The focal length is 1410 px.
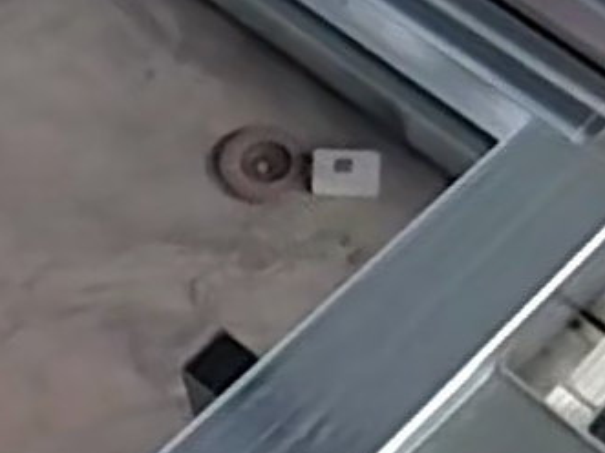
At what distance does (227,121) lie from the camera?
1593 millimetres

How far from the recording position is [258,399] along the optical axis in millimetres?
426

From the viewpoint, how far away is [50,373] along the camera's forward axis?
1412 millimetres

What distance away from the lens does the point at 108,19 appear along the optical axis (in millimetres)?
1666

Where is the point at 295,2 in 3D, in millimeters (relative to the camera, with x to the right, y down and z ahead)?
(-9, -269, 1690)

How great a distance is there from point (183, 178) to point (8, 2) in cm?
34.0

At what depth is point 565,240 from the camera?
1.503 ft

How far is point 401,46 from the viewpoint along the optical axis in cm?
164.4

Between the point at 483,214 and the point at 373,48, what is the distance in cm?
120.1

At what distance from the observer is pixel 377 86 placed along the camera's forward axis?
158.2 cm

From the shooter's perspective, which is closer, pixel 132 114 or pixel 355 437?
pixel 355 437

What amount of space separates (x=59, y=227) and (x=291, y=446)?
3.655 ft

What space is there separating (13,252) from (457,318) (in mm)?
1094

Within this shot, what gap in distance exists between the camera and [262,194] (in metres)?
1.50

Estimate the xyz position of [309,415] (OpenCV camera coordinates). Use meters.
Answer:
(0.002, 0.056, 0.423)

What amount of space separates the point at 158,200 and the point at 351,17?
347 millimetres

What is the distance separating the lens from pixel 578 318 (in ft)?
1.65

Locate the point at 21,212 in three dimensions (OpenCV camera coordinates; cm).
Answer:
(-30.2, -1.5, 151.0)

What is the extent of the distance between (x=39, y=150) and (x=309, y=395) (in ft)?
3.88
